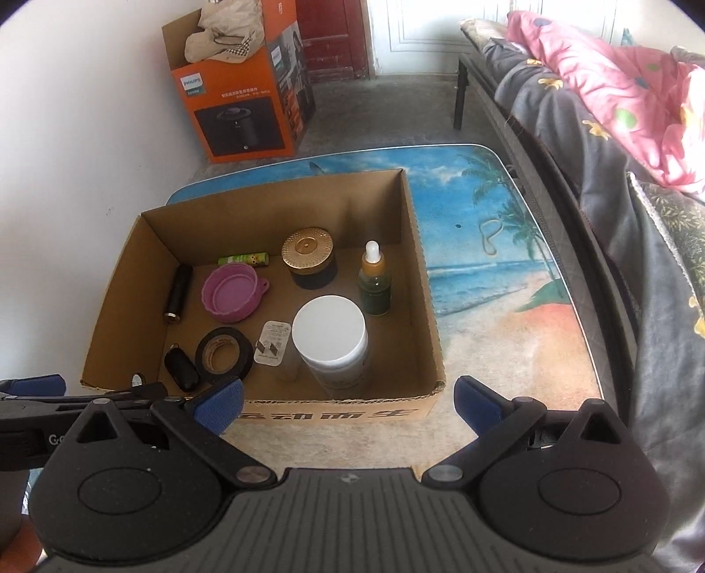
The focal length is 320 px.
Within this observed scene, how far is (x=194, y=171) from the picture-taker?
4.185 feet

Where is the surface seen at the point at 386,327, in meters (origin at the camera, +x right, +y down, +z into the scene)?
(0.037, 0.027, 0.331)

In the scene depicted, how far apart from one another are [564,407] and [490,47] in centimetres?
88.0

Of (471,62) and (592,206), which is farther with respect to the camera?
(471,62)

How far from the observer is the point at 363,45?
55.54 inches

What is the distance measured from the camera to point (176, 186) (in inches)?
45.78

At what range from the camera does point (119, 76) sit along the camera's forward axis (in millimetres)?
705

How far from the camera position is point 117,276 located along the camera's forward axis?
0.279m

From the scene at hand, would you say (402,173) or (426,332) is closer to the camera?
(426,332)

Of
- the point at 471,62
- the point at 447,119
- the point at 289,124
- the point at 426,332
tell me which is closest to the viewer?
the point at 426,332

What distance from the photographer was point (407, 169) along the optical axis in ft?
1.512

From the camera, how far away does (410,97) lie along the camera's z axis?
1.461 meters

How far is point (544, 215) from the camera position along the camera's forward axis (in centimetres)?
60.7

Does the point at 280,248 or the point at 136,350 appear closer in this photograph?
the point at 136,350

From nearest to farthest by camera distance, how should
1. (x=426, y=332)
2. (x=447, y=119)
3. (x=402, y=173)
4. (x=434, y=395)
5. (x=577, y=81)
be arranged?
(x=434, y=395), (x=426, y=332), (x=402, y=173), (x=577, y=81), (x=447, y=119)

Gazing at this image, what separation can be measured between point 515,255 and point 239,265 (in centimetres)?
33.0

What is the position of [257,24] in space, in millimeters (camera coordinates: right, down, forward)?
(-301, -907, 764)

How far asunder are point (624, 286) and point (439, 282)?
9.74 inches

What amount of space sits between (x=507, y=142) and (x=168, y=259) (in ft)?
2.806

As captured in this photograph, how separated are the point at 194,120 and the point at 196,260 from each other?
108.2cm

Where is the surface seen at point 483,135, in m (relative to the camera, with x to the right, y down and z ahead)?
(0.588, -0.729, 1.239)

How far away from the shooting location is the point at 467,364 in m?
0.303

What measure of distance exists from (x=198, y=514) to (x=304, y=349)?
0.176 metres
